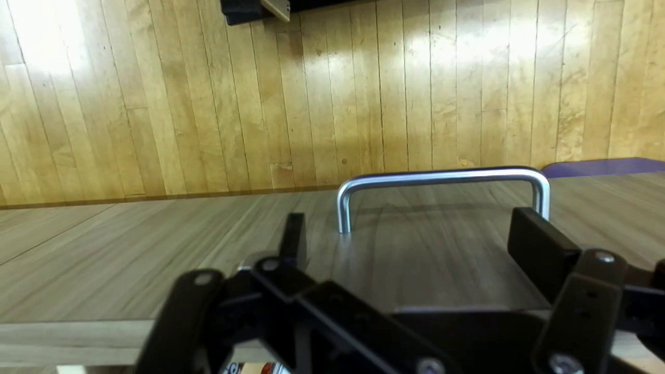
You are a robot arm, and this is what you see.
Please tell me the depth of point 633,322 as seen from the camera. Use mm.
115 millimeters.
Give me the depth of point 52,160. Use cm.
99.9 centimeters.
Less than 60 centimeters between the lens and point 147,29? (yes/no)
No.
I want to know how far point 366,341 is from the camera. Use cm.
7.9 centimeters.
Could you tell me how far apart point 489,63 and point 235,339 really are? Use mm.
889 millimeters.
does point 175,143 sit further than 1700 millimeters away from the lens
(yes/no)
No.
